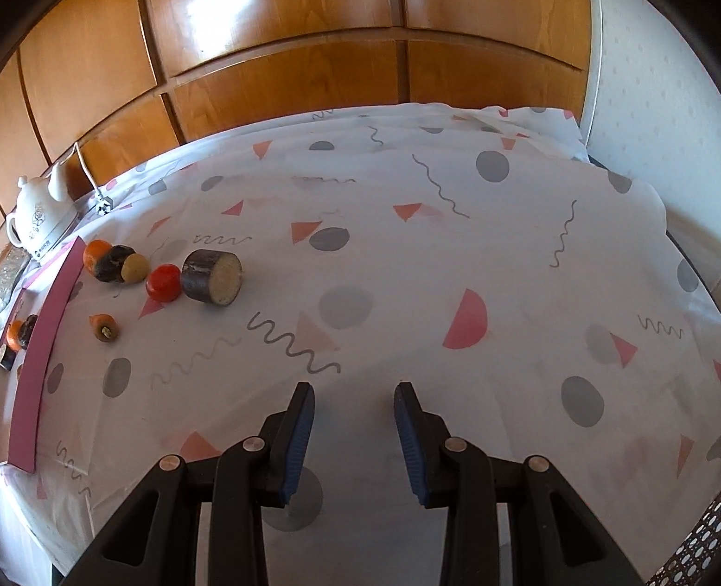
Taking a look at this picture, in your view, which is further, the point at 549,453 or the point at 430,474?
the point at 549,453

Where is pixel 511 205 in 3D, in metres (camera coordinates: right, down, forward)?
(0.131, -0.078, 0.215)

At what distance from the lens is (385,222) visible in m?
0.22

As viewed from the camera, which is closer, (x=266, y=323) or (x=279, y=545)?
(x=279, y=545)

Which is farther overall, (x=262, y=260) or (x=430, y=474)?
(x=262, y=260)

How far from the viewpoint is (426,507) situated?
61mm

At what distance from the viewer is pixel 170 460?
0.195 ft

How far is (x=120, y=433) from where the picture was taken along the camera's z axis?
110 millimetres

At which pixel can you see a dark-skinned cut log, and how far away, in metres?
(213, 278), 0.152 metres

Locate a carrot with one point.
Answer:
[104, 327]

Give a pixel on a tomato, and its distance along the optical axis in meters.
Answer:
(164, 283), 0.170 meters

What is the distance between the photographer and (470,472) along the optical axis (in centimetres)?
6.2

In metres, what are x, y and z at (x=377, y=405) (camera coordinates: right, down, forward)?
(0.008, 0.051, 0.122)

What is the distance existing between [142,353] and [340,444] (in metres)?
0.15

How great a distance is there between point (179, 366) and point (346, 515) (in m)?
0.13

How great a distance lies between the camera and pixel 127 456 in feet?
0.33

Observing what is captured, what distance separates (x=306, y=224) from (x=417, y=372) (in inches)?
5.90

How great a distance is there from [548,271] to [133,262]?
1.079 ft

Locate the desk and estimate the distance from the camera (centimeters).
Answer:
(453, 251), 18.9 centimeters

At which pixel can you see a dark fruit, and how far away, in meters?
(112, 264), 0.182 meters

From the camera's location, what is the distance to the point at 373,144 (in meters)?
0.30

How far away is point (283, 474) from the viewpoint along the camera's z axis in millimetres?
64
